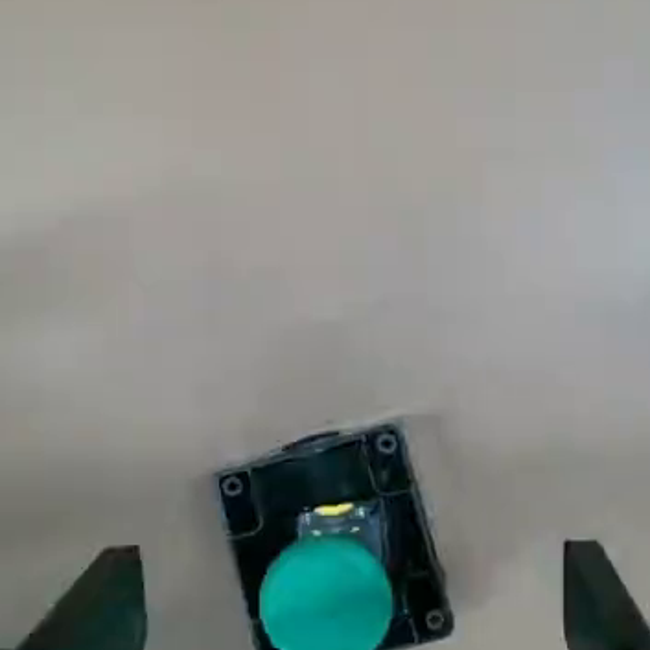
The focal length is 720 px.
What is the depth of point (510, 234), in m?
0.289
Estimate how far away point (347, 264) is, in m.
0.291
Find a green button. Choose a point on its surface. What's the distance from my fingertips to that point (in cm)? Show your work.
Where the fingertips would meet: pixel (361, 547), depth ≈ 15.6 cm
Green button: pixel (326, 597), depth ≈ 22.0 cm
Forward = object depth - fingertip depth = 22.0 - 15.6 = 6.4 cm
Right of the fingertips ≈ -1.4 cm
Down from the fingertips ≈ 3.8 cm
Straight-line distance = √(forward² + right² + down²) = √(6.4² + (-1.4)² + 3.8²) = 7.6 cm
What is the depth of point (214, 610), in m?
0.282
